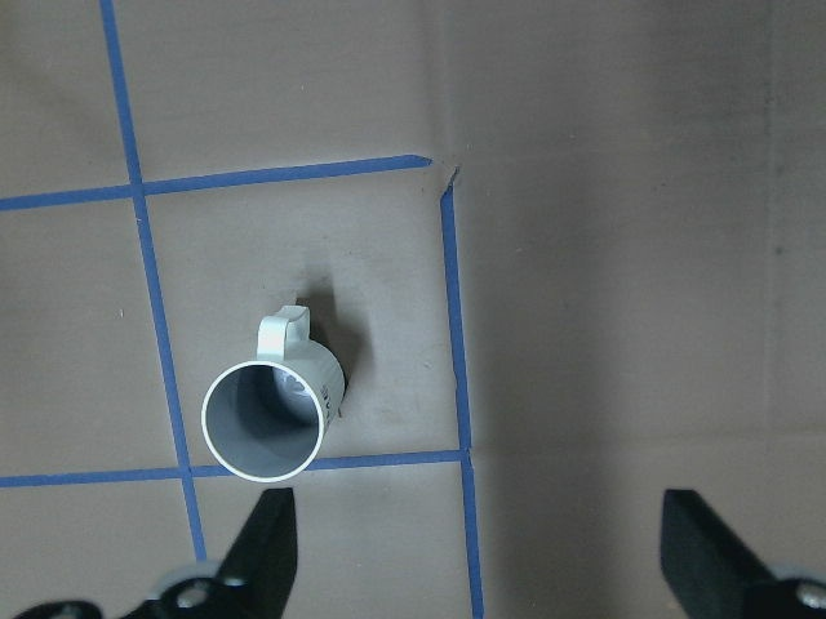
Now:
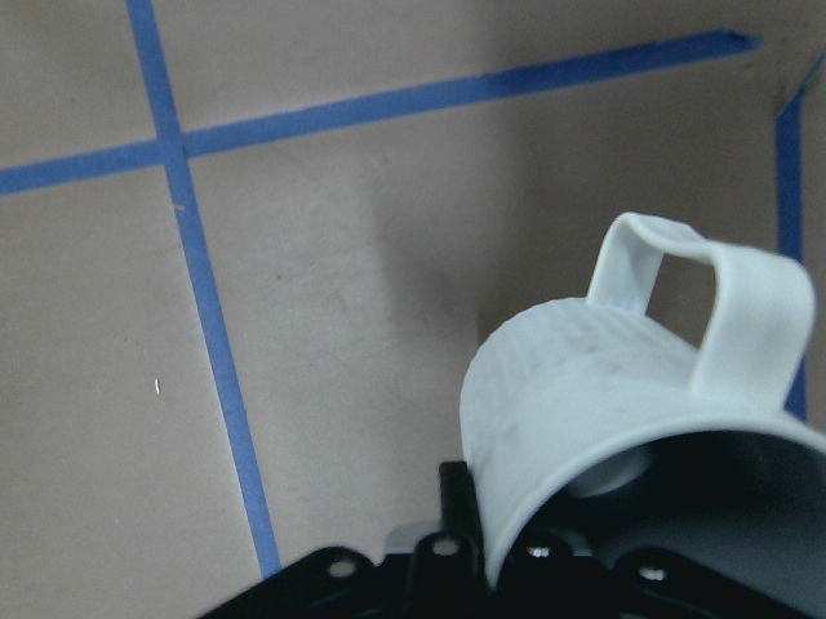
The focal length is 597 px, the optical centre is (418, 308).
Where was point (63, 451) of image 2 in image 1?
[67, 347]
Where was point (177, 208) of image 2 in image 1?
[138, 220]
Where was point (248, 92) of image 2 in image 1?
[177, 164]
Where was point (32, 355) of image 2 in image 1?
[55, 292]
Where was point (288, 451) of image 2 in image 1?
[187, 356]
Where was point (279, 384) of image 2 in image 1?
[185, 319]
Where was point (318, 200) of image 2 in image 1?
[210, 222]
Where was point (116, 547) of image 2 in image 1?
[91, 403]
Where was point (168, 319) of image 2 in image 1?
[128, 278]
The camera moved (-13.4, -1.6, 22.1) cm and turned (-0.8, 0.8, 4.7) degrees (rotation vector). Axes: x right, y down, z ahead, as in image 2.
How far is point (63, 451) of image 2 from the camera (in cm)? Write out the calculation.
Same point in image 1: (67, 347)
Lens distortion: small
Corrected for the turn = (67, 347) rotated by (0.8, -0.8, -4.7) degrees = (60, 368)
Shift in y = 368 - 451 = -83 px
Pixels from centre = 368 - 308 = 60 px
Depth = (focal length · move down - pixels from centre · move ahead) / shift = (597 · (-1.6) - 60 · 22.1) / (-83) = (-955.2 - 1326) / (-83) = -2281.2 / (-83) = 27.5 cm
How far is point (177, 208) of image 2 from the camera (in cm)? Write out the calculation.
Same point in image 1: (138, 220)
Lens distortion: small
Corrected for the turn = (138, 220) rotated by (0.8, -0.8, -4.7) degrees = (121, 235)
Shift in x = 121 - 177 = -56 px
Pixels from centre = 121 - 418 = -297 px
Depth = (focal length · move right - pixels from centre · move ahead) / shift = (597 · (-13.4) - (-297) · 22.1) / (-56) = (-7999.8 - (-6563.7)) / (-56) = -1436.1 / (-56) = 25.6 cm
